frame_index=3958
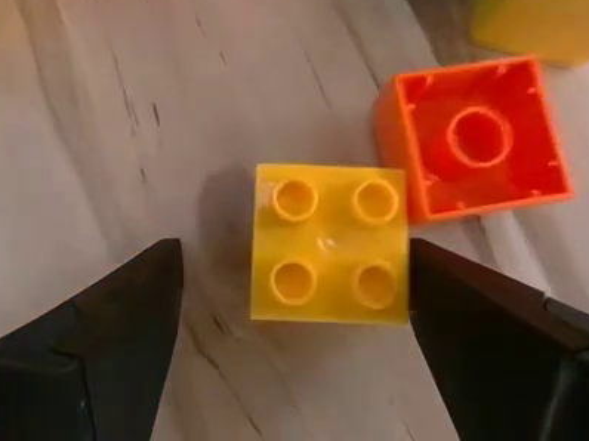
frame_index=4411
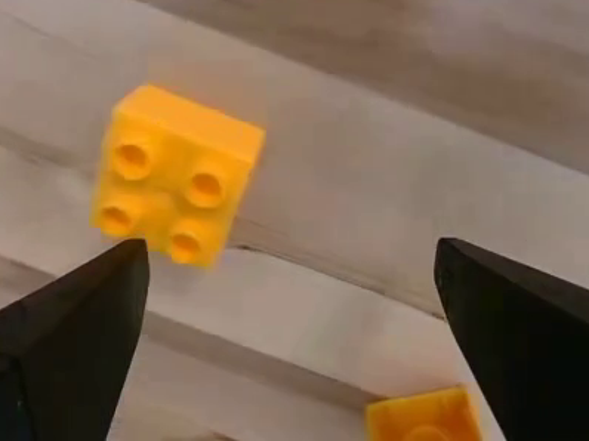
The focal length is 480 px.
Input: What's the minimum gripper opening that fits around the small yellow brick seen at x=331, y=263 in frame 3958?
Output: approx. 3.2 centimeters
